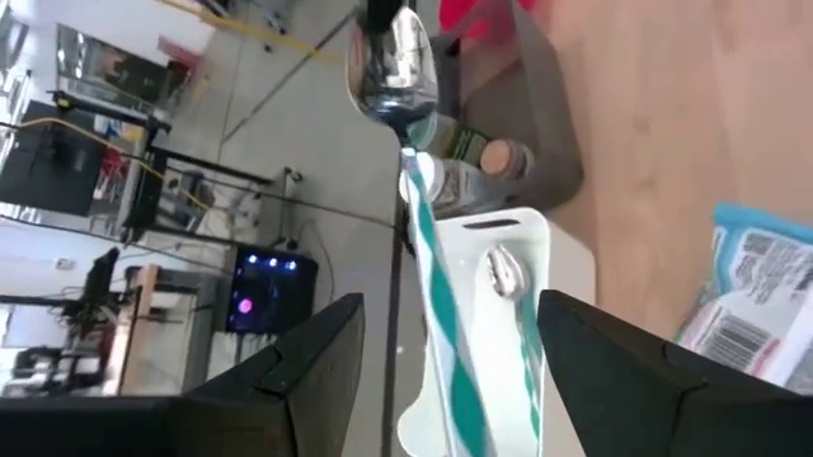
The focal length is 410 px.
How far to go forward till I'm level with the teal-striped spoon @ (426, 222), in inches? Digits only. 1.6
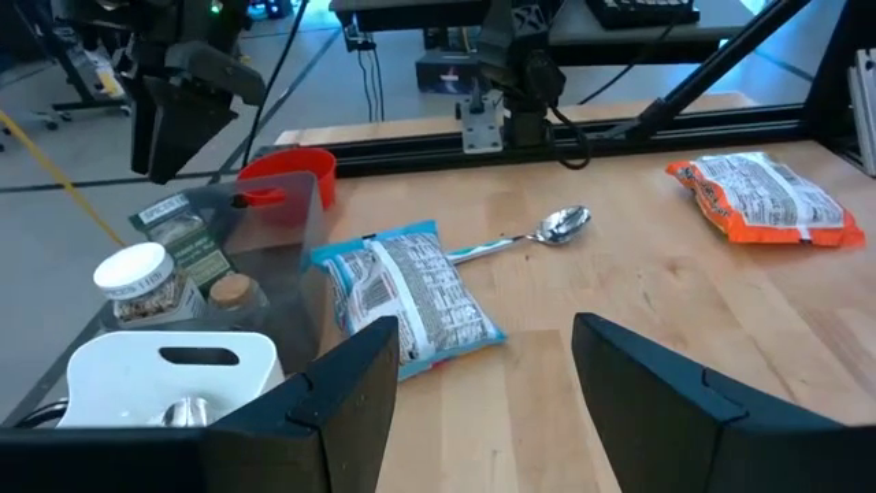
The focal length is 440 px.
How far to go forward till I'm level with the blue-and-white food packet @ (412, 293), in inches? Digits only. 8.5
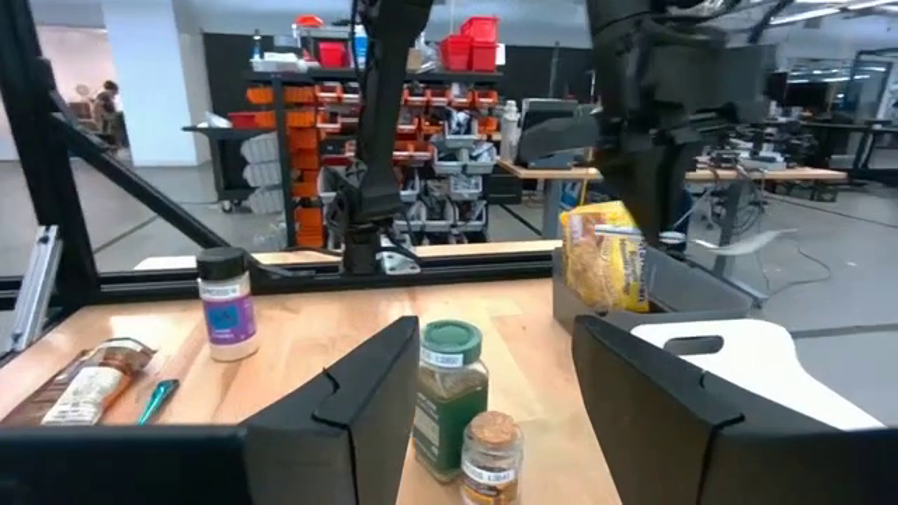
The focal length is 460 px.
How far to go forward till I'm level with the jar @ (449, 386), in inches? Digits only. 6.1
